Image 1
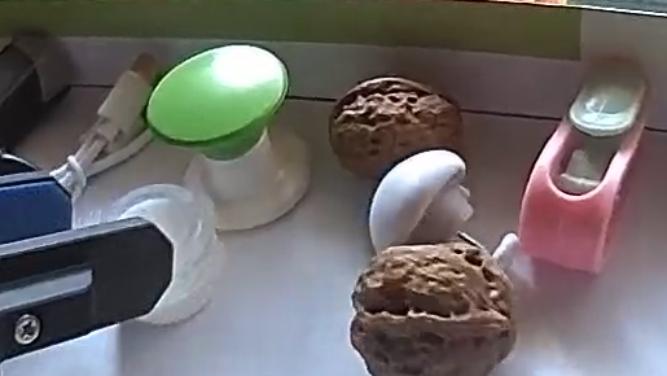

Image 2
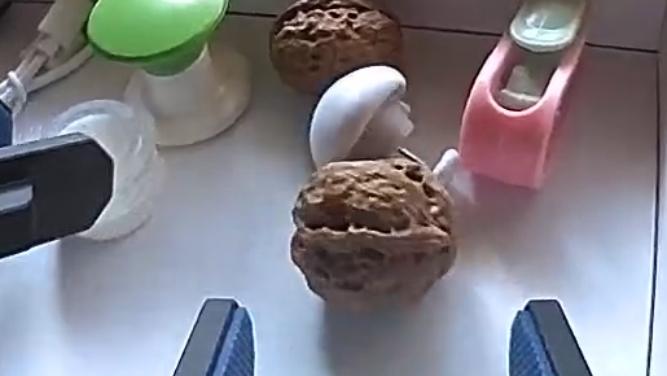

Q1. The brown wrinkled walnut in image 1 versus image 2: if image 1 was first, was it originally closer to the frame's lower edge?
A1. yes

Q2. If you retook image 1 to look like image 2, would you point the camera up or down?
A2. down

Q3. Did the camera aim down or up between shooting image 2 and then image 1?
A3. up

